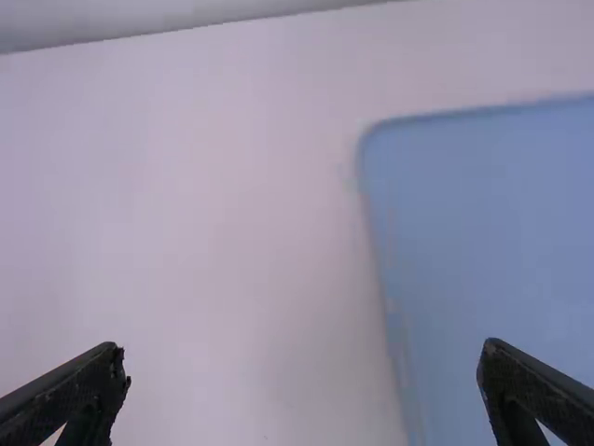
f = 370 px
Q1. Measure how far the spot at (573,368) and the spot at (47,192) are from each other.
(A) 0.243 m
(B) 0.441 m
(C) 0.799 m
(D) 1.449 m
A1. (B)

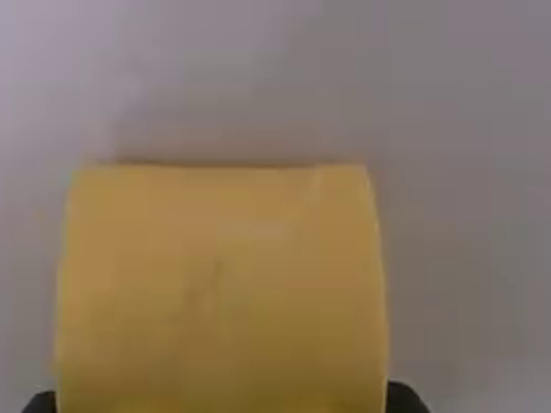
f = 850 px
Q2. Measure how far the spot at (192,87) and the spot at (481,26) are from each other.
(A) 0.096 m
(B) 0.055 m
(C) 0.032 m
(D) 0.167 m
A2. (C)

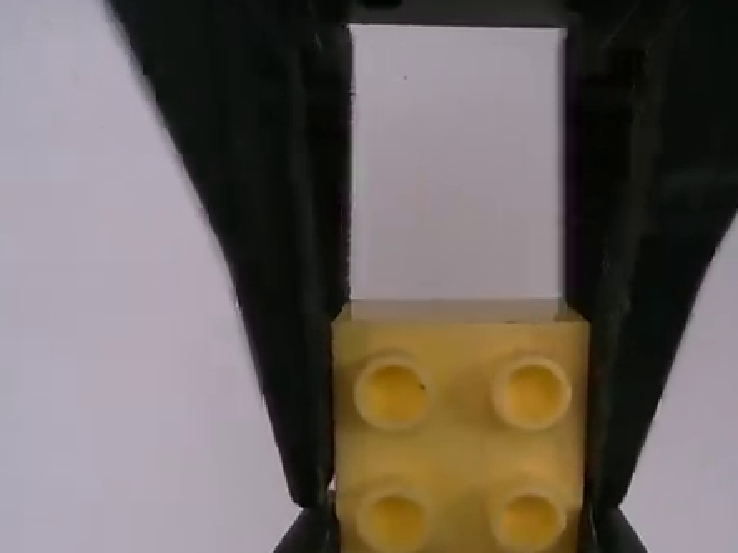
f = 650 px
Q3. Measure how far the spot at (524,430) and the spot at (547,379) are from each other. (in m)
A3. 0.007 m

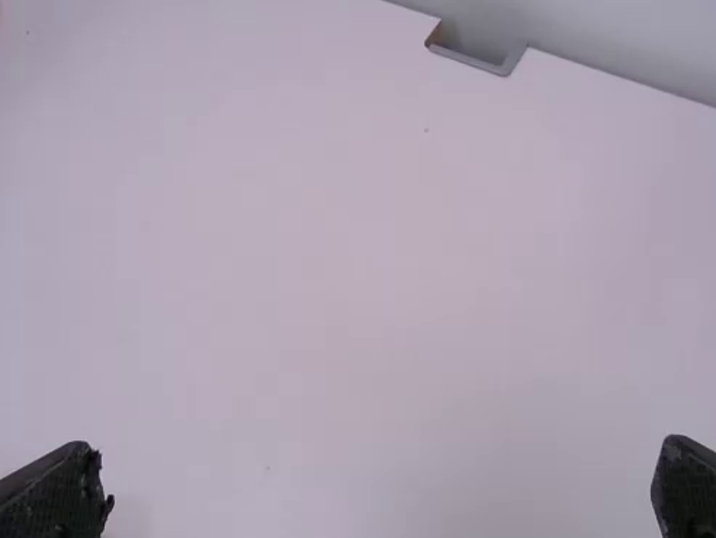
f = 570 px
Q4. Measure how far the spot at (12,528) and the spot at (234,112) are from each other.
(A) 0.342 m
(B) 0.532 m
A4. (A)

